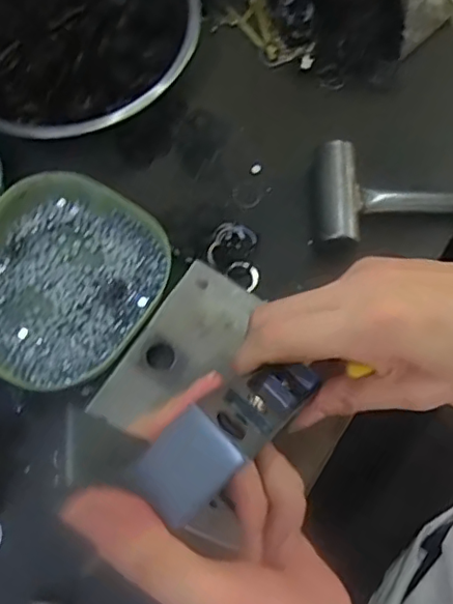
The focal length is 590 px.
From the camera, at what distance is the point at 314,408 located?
32.5 centimetres

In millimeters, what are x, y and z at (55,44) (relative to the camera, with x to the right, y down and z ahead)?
(-131, -195, 470)

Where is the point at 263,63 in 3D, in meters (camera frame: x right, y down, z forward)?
(0.030, -0.196, 0.518)

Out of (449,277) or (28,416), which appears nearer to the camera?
(449,277)

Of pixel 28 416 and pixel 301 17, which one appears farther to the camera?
pixel 301 17

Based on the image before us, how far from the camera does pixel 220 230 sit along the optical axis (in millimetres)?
458

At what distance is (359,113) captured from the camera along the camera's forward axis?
0.517m

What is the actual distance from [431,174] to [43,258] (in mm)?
332

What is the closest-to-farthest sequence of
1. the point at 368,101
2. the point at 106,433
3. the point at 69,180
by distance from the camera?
the point at 106,433, the point at 69,180, the point at 368,101

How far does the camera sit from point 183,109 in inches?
19.44

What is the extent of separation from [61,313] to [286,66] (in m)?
0.275

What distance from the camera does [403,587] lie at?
1.509ft

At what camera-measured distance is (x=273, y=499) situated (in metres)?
0.259

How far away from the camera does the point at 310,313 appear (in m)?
0.292

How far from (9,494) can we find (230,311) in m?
0.195

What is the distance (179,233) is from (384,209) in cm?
15.3

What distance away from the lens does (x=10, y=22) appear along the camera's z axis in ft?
1.495

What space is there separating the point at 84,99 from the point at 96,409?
0.809 feet

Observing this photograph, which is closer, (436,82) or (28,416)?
(28,416)

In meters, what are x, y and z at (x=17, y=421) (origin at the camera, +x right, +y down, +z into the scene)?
(-0.146, 0.083, 0.400)

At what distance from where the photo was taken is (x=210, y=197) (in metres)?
0.472

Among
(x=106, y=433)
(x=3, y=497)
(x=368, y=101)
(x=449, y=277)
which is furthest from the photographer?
(x=368, y=101)

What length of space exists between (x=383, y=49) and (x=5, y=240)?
33.4 cm
